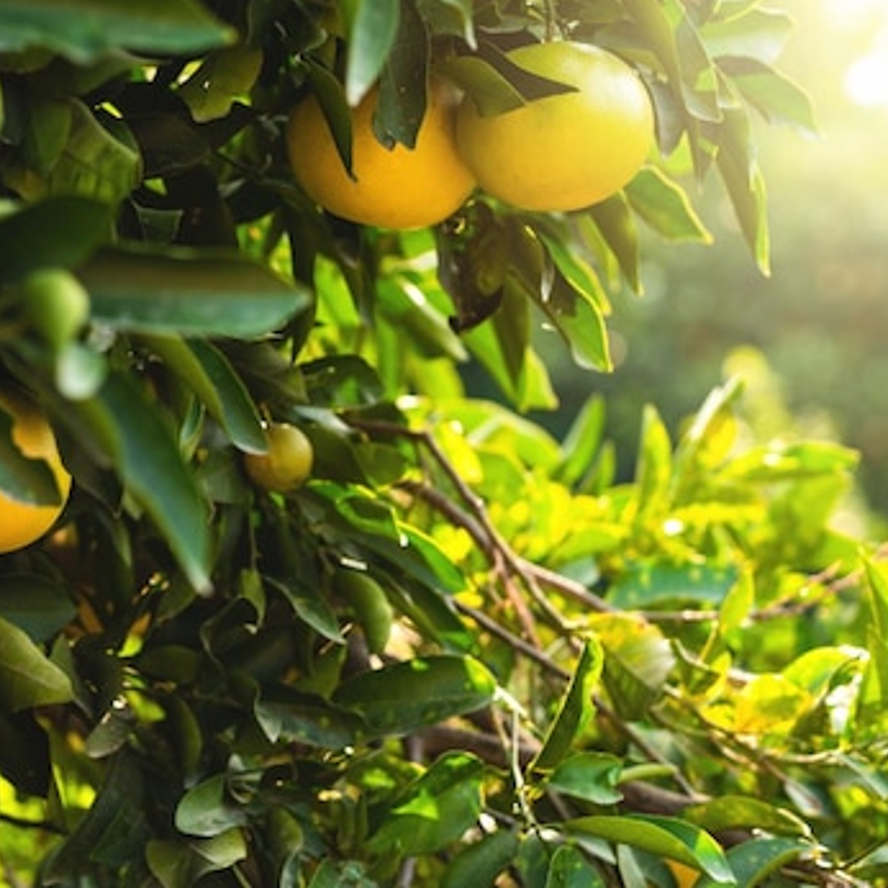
Query: 150 cm: is the cluster of oranges near (486, 145) farther than that from the camera?
Result: No.
Query: Estimate depth: the glossy leaf near (78, 1). Use cm. Roughly is fine.
Result: 90
Query: Checking: how far is the ripe orange near (563, 132) from my camera right now (cm)? Roughly is fine.
Result: 112
Query: Straight-line distance, the ripe orange near (563, 132) to the glossy leaf near (78, 1) (cm)? Roughly is fine.
Result: 30
